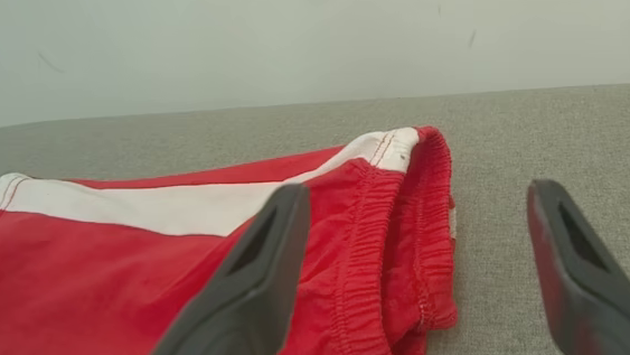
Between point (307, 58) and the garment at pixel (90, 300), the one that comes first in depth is the garment at pixel (90, 300).
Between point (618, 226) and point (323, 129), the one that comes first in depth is point (618, 226).
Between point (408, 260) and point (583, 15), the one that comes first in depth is point (408, 260).
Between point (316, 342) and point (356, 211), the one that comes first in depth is point (316, 342).
